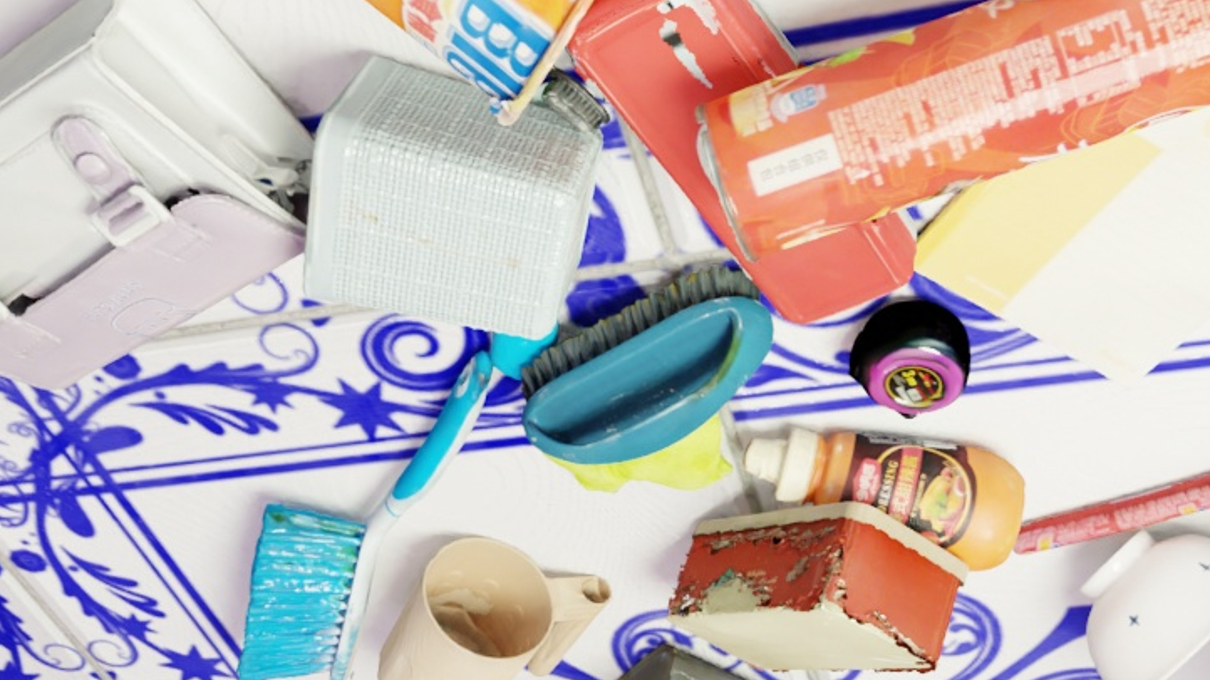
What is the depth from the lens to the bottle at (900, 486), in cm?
83.1
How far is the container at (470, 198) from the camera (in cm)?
68.5
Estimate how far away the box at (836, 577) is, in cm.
84.2
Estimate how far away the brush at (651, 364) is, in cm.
77.0
